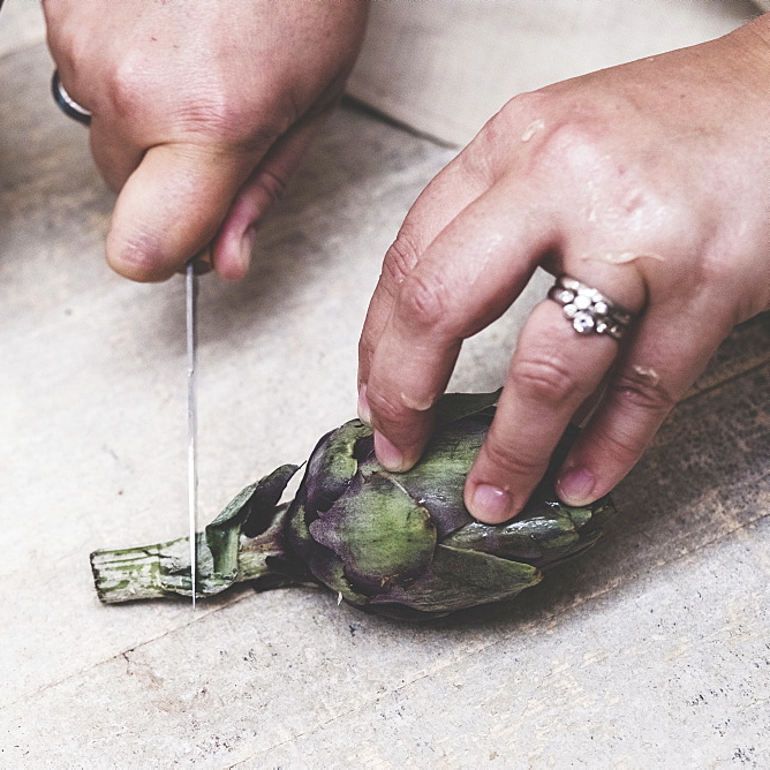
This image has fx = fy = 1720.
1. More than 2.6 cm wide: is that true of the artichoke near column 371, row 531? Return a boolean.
true
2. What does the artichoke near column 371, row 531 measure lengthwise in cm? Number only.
13.4
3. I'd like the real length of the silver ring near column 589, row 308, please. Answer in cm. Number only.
2.0
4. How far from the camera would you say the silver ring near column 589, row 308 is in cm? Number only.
39.9
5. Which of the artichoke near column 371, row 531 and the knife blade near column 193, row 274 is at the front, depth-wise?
artichoke
